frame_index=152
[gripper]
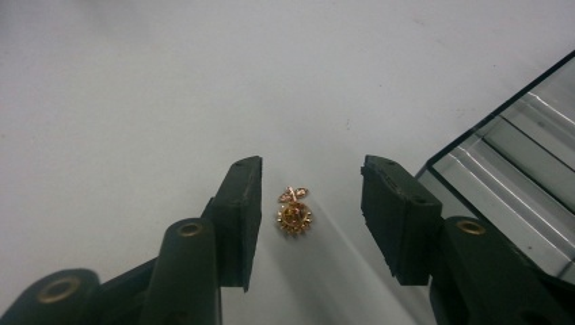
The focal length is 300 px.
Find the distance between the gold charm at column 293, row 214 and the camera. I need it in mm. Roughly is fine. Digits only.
127
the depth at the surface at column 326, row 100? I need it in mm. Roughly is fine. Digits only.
162
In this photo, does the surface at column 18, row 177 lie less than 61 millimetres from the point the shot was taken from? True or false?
False
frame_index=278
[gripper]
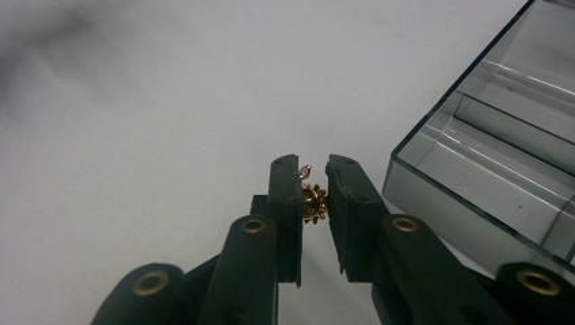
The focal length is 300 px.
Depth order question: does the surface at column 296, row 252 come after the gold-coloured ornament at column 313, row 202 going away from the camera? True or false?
False
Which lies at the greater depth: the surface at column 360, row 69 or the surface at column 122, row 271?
surface at column 360, row 69
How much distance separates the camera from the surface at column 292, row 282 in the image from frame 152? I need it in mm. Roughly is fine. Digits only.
116
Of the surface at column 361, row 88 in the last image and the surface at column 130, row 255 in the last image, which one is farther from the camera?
surface at column 361, row 88 in the last image
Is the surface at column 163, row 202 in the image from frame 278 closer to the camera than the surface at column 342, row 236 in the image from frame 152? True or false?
False
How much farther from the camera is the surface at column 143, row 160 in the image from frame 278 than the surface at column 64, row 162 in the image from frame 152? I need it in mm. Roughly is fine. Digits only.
37
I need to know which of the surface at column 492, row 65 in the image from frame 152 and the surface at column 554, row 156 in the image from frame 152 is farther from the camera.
surface at column 492, row 65 in the image from frame 152
